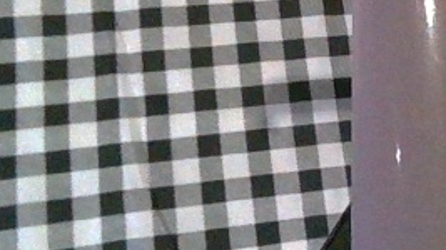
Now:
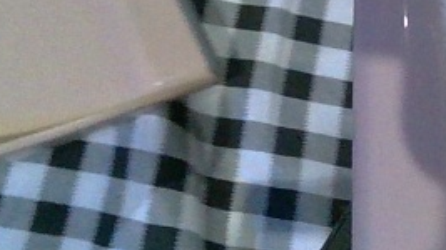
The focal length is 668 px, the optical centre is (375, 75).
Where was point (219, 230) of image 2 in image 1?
out of view
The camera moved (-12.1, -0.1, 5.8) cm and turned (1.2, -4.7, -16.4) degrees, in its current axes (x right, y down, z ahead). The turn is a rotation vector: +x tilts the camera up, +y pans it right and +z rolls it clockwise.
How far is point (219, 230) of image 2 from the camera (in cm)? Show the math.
In image 1: out of view, so can't triangulate
Estimated depth ≈ 23.7 cm
